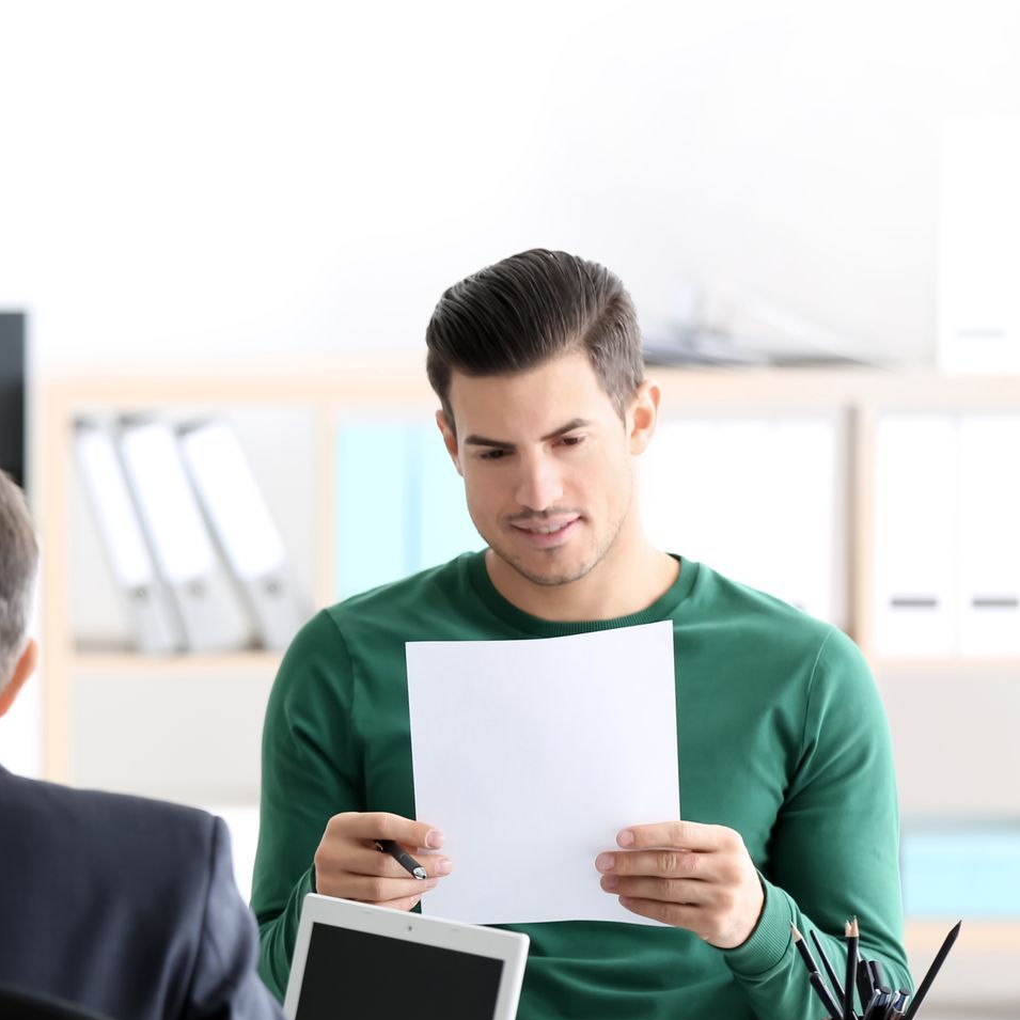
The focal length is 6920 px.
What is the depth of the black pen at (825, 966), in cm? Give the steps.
Edge pixels: (809, 929), (852, 1011)
Physical size across the view ≈ 7.4 cm
Apparent size = √((852 − 809)² + (1011 − 929)²) = 93 px
Distance from the camera = focal length × physical size / apparent size = 6920 × 7.4 / 93 = 550.6 cm
